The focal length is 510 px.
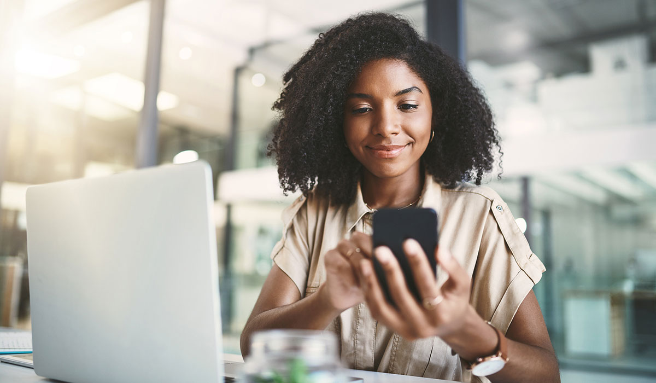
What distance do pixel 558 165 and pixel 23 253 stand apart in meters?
3.71

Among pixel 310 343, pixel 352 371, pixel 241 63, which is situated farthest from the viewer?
pixel 241 63

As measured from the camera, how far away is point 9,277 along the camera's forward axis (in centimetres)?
360

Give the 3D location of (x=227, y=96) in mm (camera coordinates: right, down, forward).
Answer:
(-985, -926, 4945)

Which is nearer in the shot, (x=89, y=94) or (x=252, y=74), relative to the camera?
(x=89, y=94)

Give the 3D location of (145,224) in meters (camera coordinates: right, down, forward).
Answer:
(-0.24, 0.04, 0.65)

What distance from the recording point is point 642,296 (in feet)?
9.28

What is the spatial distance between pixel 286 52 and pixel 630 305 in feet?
10.8

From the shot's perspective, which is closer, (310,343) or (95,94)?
(310,343)

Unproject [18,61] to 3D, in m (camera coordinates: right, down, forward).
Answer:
(-2.19, -0.92, 3.59)

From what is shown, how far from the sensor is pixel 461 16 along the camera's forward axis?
85.6 inches

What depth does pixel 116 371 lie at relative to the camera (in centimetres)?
71

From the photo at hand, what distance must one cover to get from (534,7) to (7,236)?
3.81m

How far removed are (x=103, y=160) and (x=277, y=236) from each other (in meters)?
1.54

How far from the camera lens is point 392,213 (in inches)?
25.9

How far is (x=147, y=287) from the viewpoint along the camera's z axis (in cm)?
65

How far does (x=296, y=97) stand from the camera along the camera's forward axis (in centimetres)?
139

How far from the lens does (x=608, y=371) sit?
9.62 feet

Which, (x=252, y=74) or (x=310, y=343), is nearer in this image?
(x=310, y=343)

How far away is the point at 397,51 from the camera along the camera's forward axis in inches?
50.3

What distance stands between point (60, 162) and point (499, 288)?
3531mm

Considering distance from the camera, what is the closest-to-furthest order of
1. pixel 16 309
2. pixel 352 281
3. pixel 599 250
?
pixel 352 281, pixel 599 250, pixel 16 309

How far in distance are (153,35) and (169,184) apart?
3043 mm
